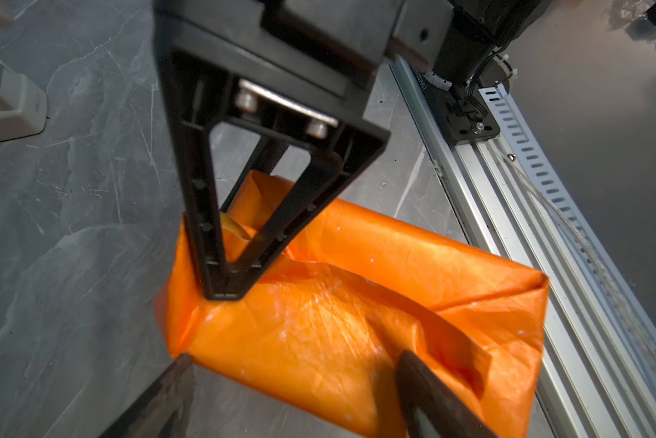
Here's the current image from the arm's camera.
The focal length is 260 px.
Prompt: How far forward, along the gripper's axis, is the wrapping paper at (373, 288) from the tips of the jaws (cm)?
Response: 2.5 centimetres.

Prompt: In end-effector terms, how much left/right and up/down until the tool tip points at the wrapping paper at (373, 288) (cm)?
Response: Right: 3.2 centimetres, up: 1.0 centimetres.

